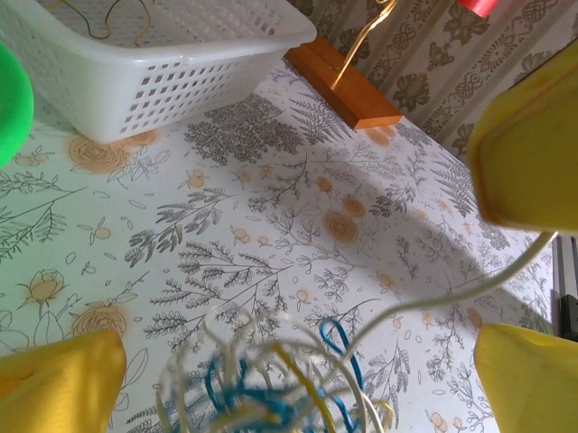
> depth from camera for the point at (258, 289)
Close to 10.2in.
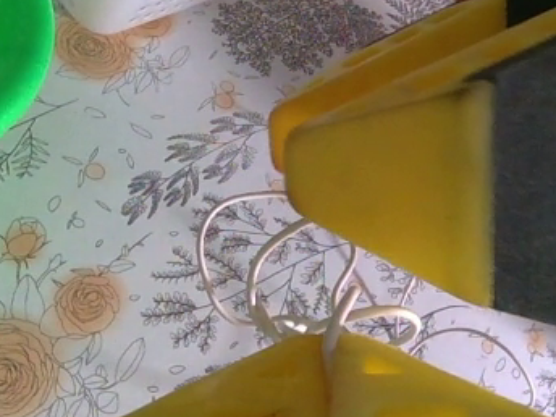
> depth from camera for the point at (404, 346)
Close to 13.5in.
